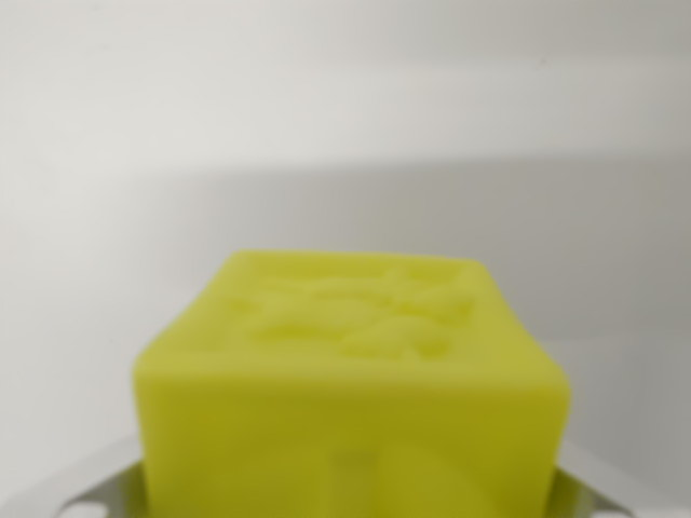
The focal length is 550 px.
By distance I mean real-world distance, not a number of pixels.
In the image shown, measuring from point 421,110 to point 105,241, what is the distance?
11.0 cm

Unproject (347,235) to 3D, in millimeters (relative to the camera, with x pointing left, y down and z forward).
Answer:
(2, -8, 179)

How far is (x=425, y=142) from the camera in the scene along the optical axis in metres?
0.170

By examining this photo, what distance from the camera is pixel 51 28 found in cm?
16.2

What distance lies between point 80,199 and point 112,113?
3.0 centimetres

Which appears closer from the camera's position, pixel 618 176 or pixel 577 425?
pixel 618 176

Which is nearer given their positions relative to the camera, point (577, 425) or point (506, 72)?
point (506, 72)

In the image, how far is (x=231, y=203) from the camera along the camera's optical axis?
176 millimetres

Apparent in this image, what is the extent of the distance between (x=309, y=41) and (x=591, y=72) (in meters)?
0.084

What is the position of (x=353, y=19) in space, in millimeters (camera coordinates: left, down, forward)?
(0, -70, 160)

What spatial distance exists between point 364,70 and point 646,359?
13.6 centimetres

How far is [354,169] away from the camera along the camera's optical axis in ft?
0.567

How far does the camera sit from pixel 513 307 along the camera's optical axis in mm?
185

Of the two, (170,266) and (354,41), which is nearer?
(354,41)

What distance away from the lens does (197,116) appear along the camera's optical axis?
0.169 metres

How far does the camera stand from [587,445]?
200 millimetres

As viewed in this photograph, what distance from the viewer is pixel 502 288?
183 millimetres

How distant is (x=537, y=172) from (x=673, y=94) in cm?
4.5

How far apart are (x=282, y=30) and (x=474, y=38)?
5.6 cm

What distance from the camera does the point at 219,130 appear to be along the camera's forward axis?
6.69 inches

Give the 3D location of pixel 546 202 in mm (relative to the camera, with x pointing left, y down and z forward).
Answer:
(-61, -19, 175)
